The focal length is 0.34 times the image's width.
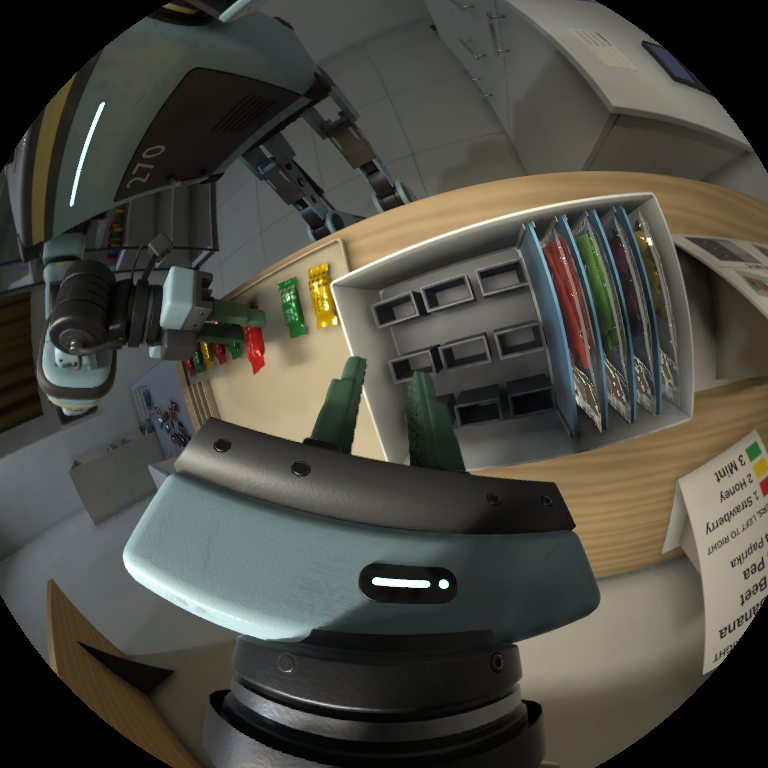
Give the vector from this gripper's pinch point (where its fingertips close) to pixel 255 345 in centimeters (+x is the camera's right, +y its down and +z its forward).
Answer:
(-15.5, -4.3, 13.4)

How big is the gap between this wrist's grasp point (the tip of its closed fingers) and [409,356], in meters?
0.10

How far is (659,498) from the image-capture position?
205 mm

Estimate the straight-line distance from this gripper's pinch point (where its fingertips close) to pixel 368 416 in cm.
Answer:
20.6

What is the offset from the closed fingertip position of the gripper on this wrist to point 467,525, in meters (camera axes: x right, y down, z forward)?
(0.018, 0.036, -0.099)

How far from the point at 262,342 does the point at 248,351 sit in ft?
0.07

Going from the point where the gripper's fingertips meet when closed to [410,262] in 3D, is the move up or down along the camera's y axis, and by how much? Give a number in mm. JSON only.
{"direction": "up", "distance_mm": 105}

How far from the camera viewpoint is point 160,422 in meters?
0.93

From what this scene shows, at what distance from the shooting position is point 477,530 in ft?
0.17

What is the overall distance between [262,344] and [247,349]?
25 millimetres

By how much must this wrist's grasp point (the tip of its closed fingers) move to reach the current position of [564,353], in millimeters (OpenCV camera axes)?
(141, -21, 21)

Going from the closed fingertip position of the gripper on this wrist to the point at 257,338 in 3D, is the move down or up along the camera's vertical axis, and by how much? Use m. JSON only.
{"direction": "up", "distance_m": 0.052}

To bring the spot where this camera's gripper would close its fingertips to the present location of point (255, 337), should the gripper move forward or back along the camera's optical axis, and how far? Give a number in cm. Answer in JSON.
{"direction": "forward", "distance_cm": 13.6}

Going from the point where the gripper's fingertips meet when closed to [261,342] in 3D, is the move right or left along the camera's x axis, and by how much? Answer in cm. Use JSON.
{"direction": "left", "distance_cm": 14.9}

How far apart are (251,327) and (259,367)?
0.05 m

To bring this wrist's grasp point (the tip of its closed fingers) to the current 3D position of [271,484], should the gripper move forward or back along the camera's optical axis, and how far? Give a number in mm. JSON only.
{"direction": "back", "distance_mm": 102}

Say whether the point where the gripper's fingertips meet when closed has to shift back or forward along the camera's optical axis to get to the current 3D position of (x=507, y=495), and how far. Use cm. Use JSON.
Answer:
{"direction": "back", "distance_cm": 8.8}

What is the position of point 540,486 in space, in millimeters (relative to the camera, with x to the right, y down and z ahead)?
(50, 33, 70)

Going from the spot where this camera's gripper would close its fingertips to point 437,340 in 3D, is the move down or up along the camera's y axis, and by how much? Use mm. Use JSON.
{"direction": "up", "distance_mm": 45}

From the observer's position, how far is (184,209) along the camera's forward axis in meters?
1.46
